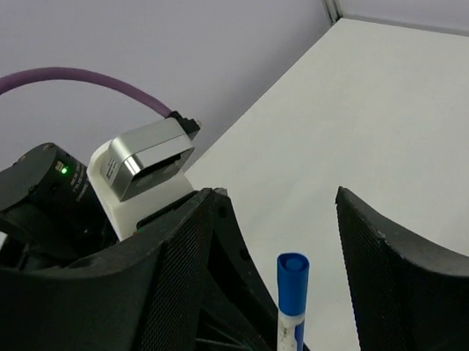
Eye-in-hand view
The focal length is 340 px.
Question: What is the real-world size of the dark blue pen cap at its longest? (in centimeters) Round it. Just the number.
Answer: 3

Question: The dark blue pen cap less wide than 3 cm?
Answer: Yes

